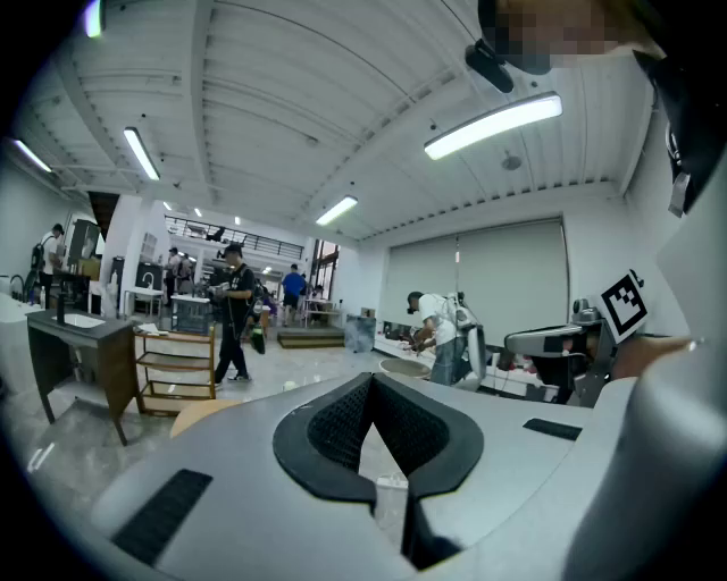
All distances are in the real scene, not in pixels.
- straight-line distance point (x=462, y=141) to point (x=427, y=292): 2.55 metres
- point (x=341, y=289)/point (x=491, y=263) closer to camera: point (x=491, y=263)
- more remote of point (x=427, y=292) and point (x=307, y=179): point (x=427, y=292)
- which nearer point (x=462, y=141) or point (x=374, y=327): point (x=462, y=141)
- point (x=491, y=229) distance from viewpoint: 2.37 metres
- straight-line distance point (x=374, y=327) to point (x=307, y=179): 3.13 metres
